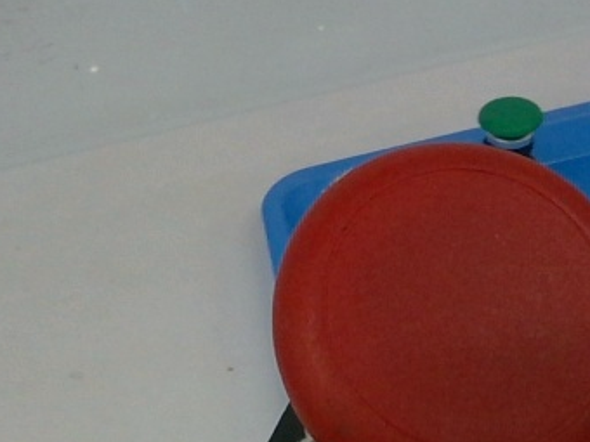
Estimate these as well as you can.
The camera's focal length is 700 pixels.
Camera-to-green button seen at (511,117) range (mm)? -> 403 millimetres
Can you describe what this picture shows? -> A large round red object sits in front of a blue panel or tray that has a small green-topped knob or button, on a pale surface.
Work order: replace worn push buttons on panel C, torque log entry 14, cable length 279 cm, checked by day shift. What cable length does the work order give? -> 279 cm
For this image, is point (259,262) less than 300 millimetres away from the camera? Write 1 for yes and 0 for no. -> 0
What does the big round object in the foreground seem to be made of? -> It looks like it is made of plastic with a matte finish.
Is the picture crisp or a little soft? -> A little soft and grainy
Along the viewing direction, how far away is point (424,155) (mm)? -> 72 millimetres
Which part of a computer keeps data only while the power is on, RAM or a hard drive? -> RAM
